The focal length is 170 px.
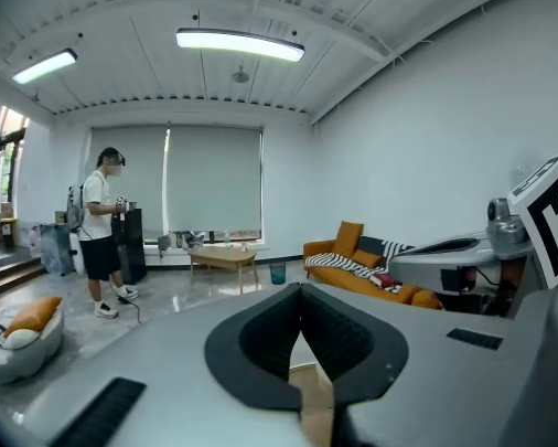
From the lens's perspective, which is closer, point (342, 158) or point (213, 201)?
point (342, 158)

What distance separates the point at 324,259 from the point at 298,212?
4.375 feet

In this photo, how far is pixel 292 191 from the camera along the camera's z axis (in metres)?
3.113

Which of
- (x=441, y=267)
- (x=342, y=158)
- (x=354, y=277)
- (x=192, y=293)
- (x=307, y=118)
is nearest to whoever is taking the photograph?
(x=441, y=267)

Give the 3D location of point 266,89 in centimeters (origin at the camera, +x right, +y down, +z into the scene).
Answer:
(-25.3, -210.8, 218.5)

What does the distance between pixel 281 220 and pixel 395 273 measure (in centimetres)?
297.0

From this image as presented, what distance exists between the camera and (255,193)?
10.088 ft

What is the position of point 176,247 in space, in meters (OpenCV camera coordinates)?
(-1.697, 0.426, 2.619)

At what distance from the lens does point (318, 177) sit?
121.51 inches

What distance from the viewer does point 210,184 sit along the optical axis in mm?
2838

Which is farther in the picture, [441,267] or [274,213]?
[274,213]

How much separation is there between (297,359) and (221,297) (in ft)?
3.882

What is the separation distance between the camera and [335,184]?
2.572m

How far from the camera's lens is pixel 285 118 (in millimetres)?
2755

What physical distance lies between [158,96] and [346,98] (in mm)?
3140

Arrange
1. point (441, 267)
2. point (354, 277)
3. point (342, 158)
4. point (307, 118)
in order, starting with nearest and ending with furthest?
point (441, 267) < point (354, 277) < point (342, 158) < point (307, 118)

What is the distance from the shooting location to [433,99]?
893 millimetres

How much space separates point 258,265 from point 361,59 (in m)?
3.532

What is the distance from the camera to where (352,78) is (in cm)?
167.9

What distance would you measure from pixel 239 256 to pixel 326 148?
7.581 ft

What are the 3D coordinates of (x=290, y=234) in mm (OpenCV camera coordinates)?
(218, 212, 3175)

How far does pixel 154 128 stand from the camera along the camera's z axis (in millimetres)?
2408

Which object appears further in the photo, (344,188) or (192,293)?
(344,188)
